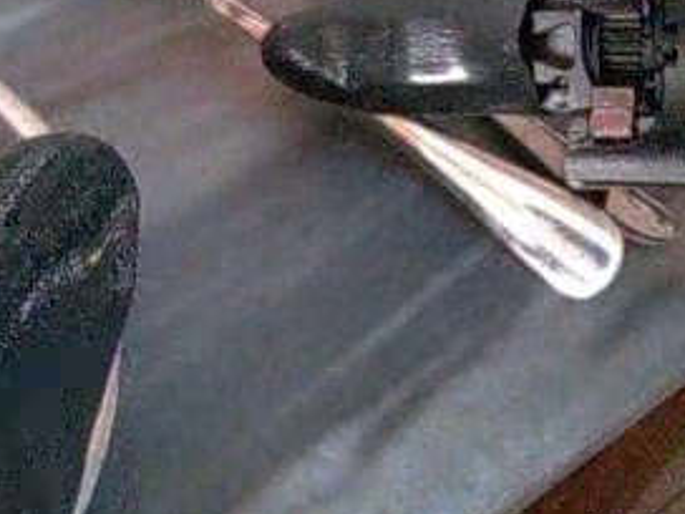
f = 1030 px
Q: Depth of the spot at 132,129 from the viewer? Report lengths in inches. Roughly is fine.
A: around 10 in
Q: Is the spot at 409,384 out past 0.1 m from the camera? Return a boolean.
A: true
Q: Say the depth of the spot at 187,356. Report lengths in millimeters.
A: around 206 mm
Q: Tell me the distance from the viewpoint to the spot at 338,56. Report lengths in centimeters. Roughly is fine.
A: around 23 cm
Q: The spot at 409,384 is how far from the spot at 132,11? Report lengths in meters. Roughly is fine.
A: around 0.13 m
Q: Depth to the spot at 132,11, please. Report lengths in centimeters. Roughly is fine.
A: around 27 cm
